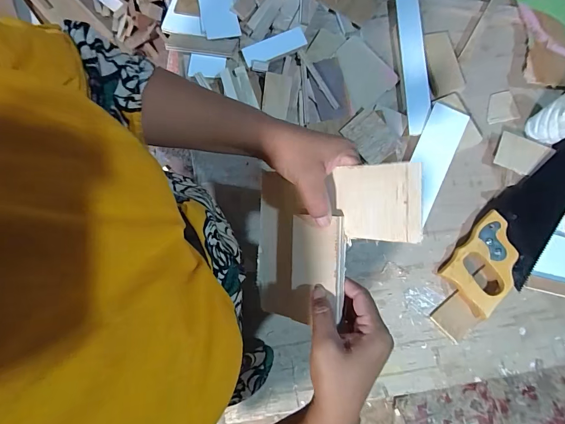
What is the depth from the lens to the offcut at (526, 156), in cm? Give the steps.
Opposite edges: (499, 137), (548, 157)
Real size across the view: about 9.2 cm
Size in the image = sqrt((548 - 499)^2 + (157 - 137)^2) = 53 px
Focal length: about 330 px
Depth = focal length * real size / size in the image = 330 * 9.2 / 53 = 57.3 cm
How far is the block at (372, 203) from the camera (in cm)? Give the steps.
Opposite edges: (334, 202), (421, 202)
Real size across the view: about 8.0 cm
Size in the image = 421 - 334 = 87 px
Depth = focal length * real size / size in the image = 330 * 8.0 / 87 = 30.3 cm
